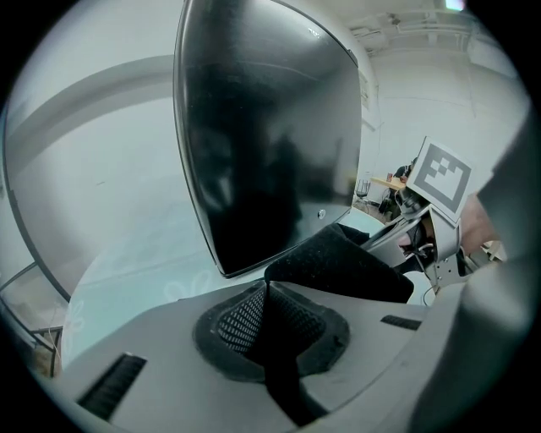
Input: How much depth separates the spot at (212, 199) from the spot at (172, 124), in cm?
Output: 21.5
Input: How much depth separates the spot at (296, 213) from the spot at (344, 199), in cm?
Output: 9.8
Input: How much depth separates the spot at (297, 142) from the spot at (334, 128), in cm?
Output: 3.1
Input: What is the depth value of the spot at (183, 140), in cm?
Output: 9.6
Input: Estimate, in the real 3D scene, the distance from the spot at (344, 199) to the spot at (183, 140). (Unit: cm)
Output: 34.7
